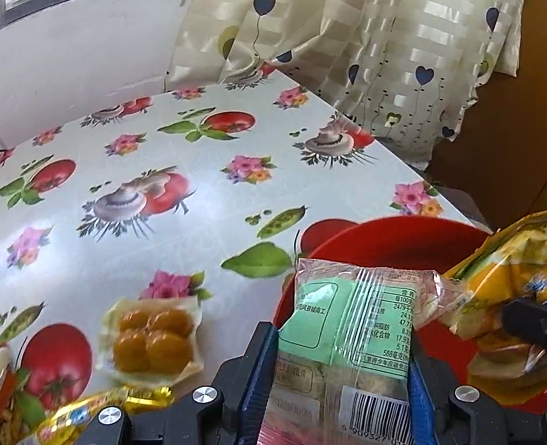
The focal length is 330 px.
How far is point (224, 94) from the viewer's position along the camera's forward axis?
49.8 centimetres

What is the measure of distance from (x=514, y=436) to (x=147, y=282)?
0.784ft

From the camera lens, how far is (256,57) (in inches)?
21.92

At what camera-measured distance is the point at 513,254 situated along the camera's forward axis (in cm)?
11.9

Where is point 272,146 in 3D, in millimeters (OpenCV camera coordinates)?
(-2, -90, 380)

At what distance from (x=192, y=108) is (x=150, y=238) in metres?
0.26

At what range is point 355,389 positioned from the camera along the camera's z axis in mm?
89

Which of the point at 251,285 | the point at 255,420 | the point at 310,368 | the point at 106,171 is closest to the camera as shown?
the point at 255,420

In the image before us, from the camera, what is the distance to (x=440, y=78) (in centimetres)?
65.5

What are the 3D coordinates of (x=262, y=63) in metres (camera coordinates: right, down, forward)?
(-0.029, -0.286, 0.545)

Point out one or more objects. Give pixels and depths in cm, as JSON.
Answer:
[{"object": "green packet", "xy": [356, 344], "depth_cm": 9.6}]

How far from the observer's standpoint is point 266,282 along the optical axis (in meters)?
0.24

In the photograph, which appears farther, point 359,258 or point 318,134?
point 318,134

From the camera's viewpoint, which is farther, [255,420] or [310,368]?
[310,368]

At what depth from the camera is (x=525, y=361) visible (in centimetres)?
10.7

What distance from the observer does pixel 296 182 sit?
1.079 ft

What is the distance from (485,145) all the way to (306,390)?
950 millimetres

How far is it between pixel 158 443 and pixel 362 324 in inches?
2.85
